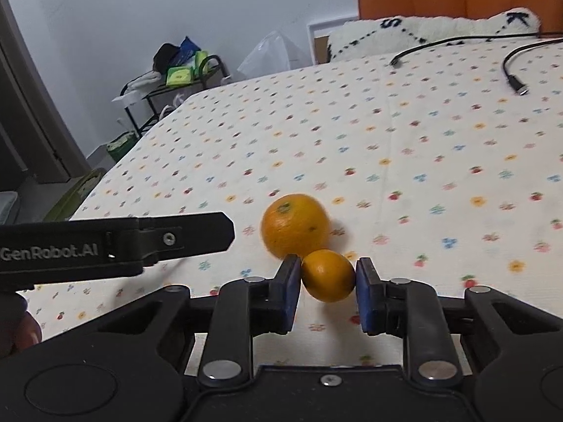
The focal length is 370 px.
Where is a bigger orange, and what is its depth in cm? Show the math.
Location: (294, 225)
Endpoints: (263, 240), (325, 212)
Size in the image = √((325 − 263)² + (240 − 212)²) = 68 px
True size ≈ 3.8 cm
Depth = focal length × true size ÷ size in the image = 370 × 3.8 ÷ 68 = 20.7 cm
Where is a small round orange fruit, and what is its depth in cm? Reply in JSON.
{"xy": [326, 274], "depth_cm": 13.0}
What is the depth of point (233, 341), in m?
0.065
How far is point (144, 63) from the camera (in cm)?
191.8
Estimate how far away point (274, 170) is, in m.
0.291
